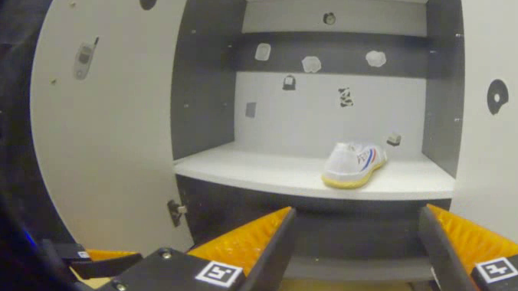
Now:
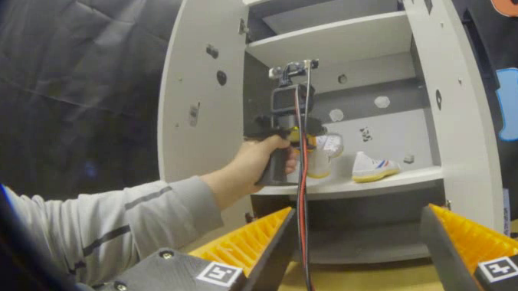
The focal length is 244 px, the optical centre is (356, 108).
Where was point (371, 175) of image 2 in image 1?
[353, 181]
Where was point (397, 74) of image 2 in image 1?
[403, 28]
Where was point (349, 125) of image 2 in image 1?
[325, 80]
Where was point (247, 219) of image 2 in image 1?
[171, 208]
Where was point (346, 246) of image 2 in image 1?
[297, 251]
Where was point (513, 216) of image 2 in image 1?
hidden
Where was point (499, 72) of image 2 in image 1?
out of view
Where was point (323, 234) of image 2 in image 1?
hidden
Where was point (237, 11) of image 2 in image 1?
out of view
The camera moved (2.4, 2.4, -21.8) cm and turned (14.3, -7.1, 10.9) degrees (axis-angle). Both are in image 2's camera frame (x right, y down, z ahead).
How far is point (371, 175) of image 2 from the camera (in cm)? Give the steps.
In image 1: (353, 181)
Lens distortion: too large to triangulate
Estimated depth ≈ 51.1 cm
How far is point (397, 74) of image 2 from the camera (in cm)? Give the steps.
In image 1: (403, 28)
Lens distortion: too large to triangulate
Estimated depth ≈ 84.4 cm
